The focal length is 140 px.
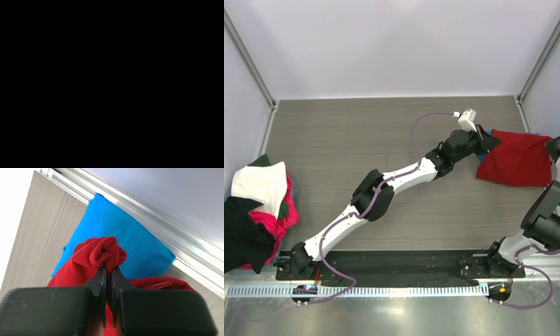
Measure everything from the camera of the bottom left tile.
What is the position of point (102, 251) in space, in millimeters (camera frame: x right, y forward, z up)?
(-9, 124, 0)

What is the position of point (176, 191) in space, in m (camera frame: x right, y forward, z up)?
(0.121, 0.255, 0.113)

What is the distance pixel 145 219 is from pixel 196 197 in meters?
0.10

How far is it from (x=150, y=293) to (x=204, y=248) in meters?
0.26

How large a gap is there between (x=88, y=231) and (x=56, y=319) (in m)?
0.27

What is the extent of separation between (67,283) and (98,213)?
17.1 centimetres

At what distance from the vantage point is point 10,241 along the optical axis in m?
0.46

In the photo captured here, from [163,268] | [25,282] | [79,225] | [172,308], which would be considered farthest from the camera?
[25,282]

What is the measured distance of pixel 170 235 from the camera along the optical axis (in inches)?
11.04

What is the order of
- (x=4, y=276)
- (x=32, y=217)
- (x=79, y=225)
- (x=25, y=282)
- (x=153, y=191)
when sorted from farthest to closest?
(x=4, y=276) > (x=25, y=282) > (x=32, y=217) > (x=79, y=225) > (x=153, y=191)

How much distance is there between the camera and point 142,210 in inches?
12.01

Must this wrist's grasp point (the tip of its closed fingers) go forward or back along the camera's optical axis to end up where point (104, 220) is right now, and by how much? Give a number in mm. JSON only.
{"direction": "forward", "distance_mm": 125}

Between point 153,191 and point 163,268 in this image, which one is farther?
point 153,191

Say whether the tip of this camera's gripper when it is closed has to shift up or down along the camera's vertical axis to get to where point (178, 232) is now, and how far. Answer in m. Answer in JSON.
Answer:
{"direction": "up", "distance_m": 0.057}

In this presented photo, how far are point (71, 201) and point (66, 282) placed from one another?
0.26m

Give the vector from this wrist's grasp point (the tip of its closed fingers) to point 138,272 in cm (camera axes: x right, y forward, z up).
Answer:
(5.0, 9.5, -1.8)

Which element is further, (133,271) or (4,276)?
(4,276)

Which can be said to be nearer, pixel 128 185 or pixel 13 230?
pixel 128 185

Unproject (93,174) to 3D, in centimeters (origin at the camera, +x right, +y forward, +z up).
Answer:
(-4.7, 33.8, 19.2)

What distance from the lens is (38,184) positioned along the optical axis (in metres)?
0.39

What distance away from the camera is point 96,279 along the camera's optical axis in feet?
0.32

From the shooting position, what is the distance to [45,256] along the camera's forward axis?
40.6cm

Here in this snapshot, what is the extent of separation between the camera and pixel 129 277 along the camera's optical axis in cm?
24.9

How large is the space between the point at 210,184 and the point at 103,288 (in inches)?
10.01

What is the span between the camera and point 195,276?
0.24 metres

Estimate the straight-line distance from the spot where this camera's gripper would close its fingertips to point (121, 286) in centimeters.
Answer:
6.4

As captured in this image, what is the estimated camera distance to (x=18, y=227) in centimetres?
44.9
